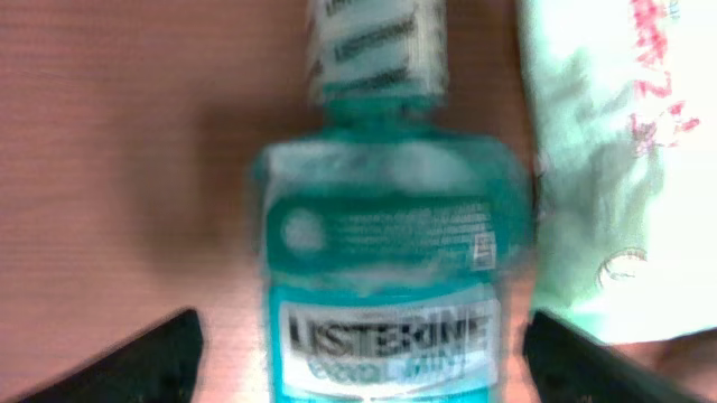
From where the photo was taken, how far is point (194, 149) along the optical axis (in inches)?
4.49

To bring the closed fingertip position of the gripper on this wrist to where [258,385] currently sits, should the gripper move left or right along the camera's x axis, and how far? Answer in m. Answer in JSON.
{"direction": "left", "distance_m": 0.035}

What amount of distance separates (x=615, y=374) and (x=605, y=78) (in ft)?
0.239

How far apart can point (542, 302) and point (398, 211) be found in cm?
6.7

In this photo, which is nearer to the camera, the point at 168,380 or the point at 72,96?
the point at 168,380

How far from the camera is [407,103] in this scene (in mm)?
91

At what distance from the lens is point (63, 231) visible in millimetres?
115

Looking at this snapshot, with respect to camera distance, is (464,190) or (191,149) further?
(191,149)

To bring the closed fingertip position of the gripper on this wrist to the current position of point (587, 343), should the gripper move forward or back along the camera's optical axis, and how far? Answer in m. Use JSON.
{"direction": "back", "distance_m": 0.020}

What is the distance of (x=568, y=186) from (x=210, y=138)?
10.9 centimetres

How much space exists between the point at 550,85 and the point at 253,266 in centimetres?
10.7

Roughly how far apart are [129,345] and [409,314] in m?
0.058

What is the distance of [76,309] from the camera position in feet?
0.388

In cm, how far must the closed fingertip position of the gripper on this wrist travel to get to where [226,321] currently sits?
5.3

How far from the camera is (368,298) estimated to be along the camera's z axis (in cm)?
8.0

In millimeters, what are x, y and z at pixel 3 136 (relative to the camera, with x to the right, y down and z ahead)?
(-108, -20, 109)

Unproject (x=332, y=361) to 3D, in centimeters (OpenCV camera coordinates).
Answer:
(-0.6, 3.6, 8.2)

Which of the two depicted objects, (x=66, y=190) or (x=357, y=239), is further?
(x=66, y=190)

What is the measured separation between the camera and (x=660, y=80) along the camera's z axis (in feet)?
0.300

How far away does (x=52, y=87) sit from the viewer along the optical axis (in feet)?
0.356

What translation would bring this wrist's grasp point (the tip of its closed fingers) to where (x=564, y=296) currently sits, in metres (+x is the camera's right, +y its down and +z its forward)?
(0.061, -0.006, 0.012)

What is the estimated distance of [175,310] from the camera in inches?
4.77

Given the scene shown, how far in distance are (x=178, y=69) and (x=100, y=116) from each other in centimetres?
2.8

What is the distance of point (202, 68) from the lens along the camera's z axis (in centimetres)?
11.1

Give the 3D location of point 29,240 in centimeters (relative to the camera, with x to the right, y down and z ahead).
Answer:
(-10.5, 1.2, 11.4)
